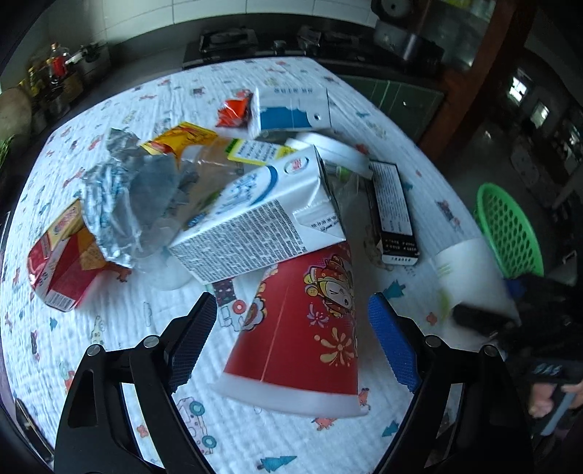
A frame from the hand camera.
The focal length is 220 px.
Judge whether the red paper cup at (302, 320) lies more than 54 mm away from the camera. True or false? true
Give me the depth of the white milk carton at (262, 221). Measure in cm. Around 11.4 cm.
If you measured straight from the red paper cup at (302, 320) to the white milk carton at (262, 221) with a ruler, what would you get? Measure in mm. About 53 mm.
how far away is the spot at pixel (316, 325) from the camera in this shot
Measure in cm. I'd say 10.3 cm.
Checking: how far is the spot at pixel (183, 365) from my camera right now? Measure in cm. I'd say 6.9 cm.
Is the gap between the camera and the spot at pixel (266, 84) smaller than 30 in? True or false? true
